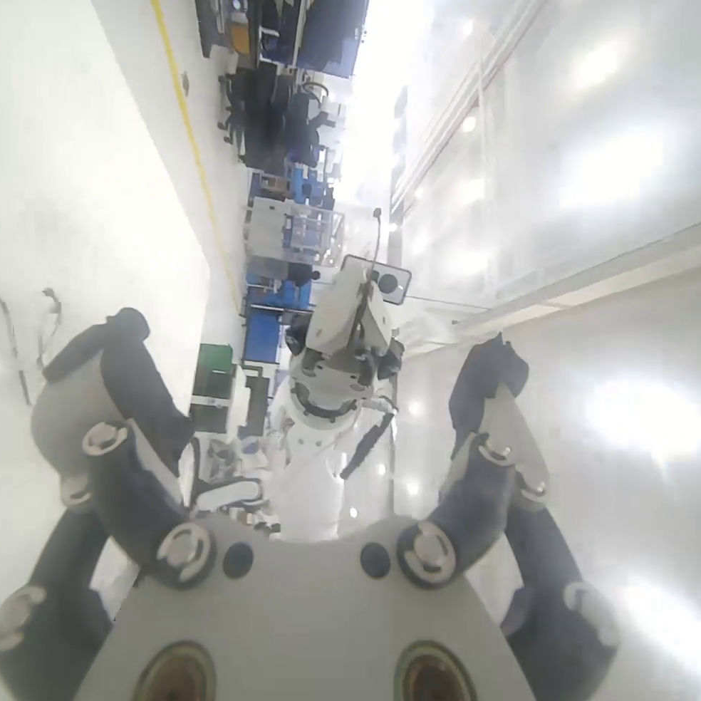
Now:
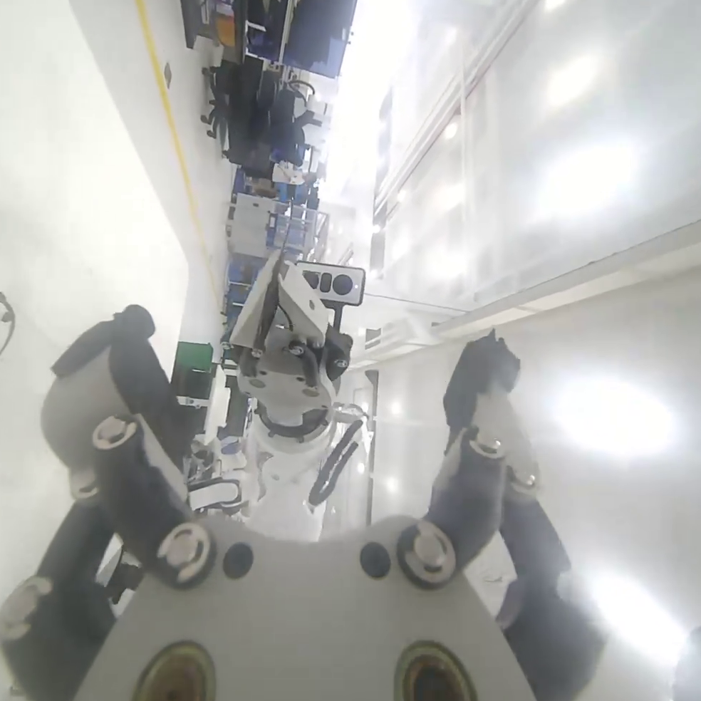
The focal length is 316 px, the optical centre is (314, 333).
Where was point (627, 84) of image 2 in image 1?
[656, 67]
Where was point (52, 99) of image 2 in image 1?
[88, 116]
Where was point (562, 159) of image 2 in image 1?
[586, 148]
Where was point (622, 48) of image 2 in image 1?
[650, 29]
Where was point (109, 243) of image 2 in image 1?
[137, 246]
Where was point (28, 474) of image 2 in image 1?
hidden
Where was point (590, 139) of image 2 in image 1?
[617, 126]
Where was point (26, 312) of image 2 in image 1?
[68, 308]
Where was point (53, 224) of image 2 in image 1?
[89, 228]
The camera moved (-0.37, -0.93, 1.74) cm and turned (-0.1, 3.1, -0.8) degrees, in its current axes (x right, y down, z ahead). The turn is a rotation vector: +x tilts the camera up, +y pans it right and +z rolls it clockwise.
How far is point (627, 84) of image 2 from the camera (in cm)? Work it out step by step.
In image 1: (656, 67)
Lens distortion: small
Corrected for the turn = (656, 67) rotated by (0.1, -3.1, 0.8) degrees = (625, 85)
Parallax in x = 625 - 627 = -2 px, too small to triangulate
Depth by eye ~ 224.8 cm
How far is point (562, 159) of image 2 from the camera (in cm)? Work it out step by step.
In image 1: (586, 148)
Lens distortion: small
Corrected for the turn = (586, 148) rotated by (0.1, -3.1, 0.8) degrees = (560, 159)
Parallax in x = 560 - 562 = -2 px, too small to triangulate
Depth by eye ~ 266.3 cm
